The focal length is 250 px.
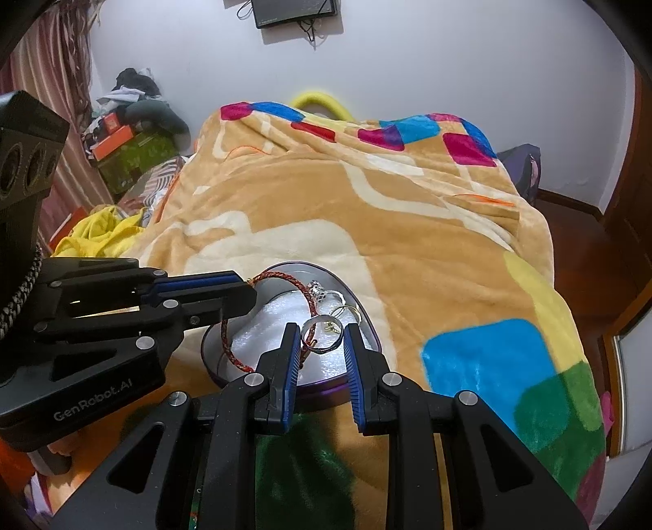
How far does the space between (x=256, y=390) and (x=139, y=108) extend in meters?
1.755

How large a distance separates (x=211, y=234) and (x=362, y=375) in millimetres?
232

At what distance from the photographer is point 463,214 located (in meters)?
0.260

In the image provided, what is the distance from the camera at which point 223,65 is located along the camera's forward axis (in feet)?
3.282

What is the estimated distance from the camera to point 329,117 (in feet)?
3.797

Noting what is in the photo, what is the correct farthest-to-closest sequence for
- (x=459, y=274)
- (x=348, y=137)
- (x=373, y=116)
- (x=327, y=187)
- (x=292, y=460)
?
(x=373, y=116), (x=348, y=137), (x=327, y=187), (x=459, y=274), (x=292, y=460)

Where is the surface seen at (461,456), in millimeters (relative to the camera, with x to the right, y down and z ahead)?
(40, 52, 47)

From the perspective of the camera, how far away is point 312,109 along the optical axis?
1142 mm

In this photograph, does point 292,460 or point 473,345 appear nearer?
point 292,460

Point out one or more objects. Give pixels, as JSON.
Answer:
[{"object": "silver band ring", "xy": [322, 332]}, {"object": "heart-shaped tin", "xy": [369, 326]}]

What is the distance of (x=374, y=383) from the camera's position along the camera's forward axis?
7.8 centimetres

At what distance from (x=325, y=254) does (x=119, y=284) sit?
164mm

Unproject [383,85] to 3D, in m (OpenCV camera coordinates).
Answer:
(0.325, -0.909, 0.969)

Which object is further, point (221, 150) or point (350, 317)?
point (221, 150)

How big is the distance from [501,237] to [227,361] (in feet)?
1.050

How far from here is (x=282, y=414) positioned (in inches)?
2.68

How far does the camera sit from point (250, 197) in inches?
10.53

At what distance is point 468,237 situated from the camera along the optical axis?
0.210 m
